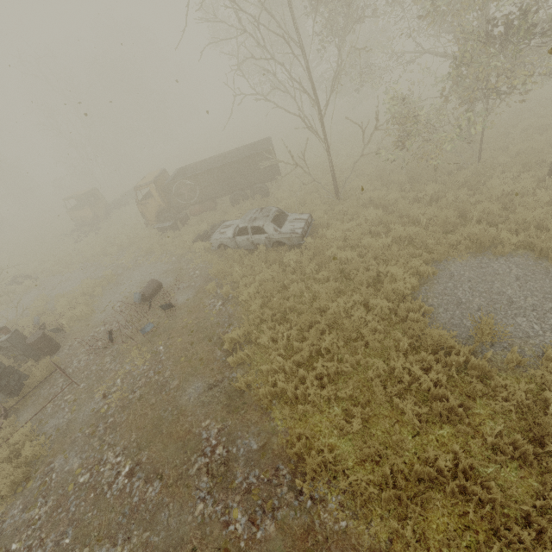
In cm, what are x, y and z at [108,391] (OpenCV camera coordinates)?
(-483, 331, 794)

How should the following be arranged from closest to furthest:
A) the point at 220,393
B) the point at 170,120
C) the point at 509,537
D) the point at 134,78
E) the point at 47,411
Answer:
the point at 509,537 < the point at 220,393 < the point at 47,411 < the point at 134,78 < the point at 170,120

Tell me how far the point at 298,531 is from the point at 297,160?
1699 centimetres

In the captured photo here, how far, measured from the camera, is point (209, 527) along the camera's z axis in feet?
15.8

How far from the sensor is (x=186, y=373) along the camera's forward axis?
759 centimetres

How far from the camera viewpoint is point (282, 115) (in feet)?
108

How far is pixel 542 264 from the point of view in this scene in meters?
6.95

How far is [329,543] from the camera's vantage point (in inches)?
166

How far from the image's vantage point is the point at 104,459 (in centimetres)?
635

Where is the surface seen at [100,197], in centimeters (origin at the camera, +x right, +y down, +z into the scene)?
(-1280, -575, 2012)

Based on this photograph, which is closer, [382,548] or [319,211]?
[382,548]

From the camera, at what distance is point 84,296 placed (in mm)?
12953

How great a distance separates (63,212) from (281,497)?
32.8 m

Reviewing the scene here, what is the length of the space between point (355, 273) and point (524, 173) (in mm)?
7265

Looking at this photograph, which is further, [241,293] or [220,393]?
[241,293]

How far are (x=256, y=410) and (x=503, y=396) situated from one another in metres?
4.69

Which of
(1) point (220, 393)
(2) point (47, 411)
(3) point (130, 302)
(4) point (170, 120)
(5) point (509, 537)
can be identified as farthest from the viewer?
(4) point (170, 120)

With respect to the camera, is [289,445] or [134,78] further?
[134,78]

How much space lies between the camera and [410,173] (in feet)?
38.4

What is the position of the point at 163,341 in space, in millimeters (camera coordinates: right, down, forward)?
(-3635, 2103, 8914)

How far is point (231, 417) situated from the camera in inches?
246
